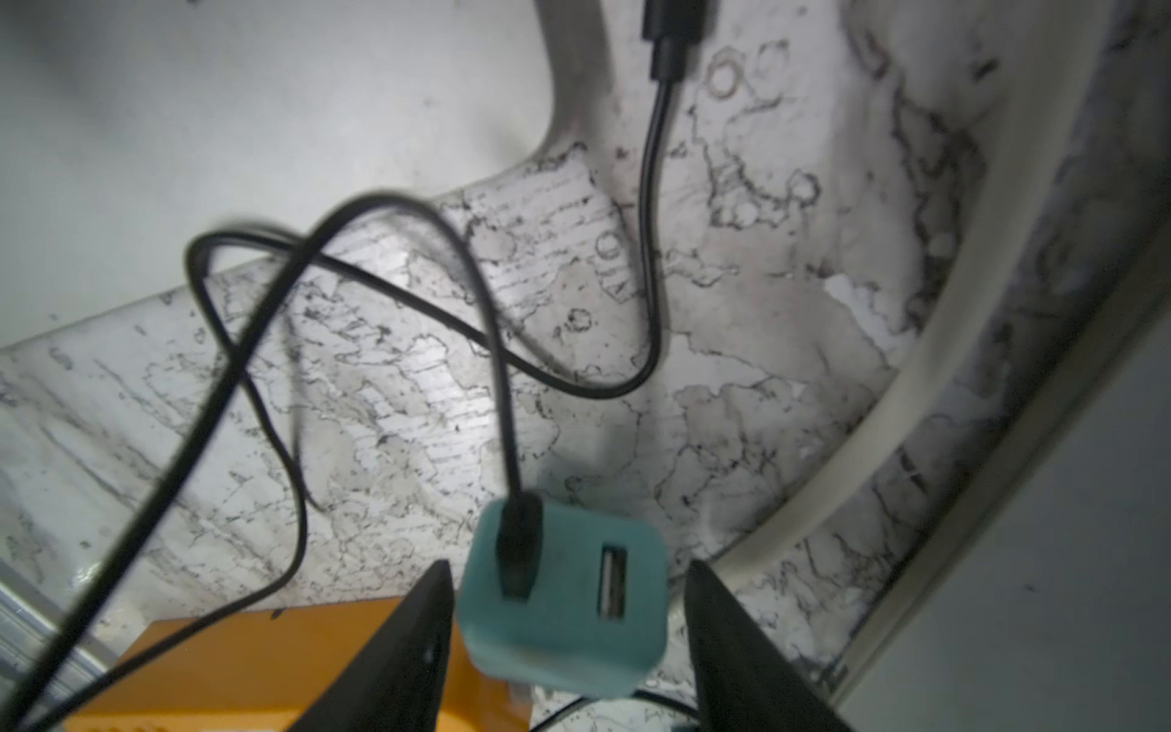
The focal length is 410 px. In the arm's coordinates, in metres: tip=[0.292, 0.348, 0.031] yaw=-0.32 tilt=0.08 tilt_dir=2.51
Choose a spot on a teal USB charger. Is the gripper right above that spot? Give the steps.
Teal USB charger: pixel (571, 635)
Spot straight below the gripper: (574, 589)
Error right in the image: about 0.000 m
Error up in the image: about 0.002 m
Image right, in the arm's axes = (cos(yaw), sin(yaw)) = (cos(-0.32), sin(-0.32)) = (0.949, -0.315)
Image up, in the arm's axes = (-sin(yaw), cos(yaw)) = (0.315, 0.949)
Move = error right * image right + error up * image up = 0.000 * (0.949, -0.315) + 0.002 * (0.315, 0.949) = (0.001, 0.002) m
Goal = tip + move = (0.292, 0.348) + (0.001, 0.002) = (0.293, 0.350) m
Length of the move = sqrt(0.001^2 + 0.002^2) = 0.002 m
Lined up (within 0.02 m)? 0.002 < 0.02, so yes
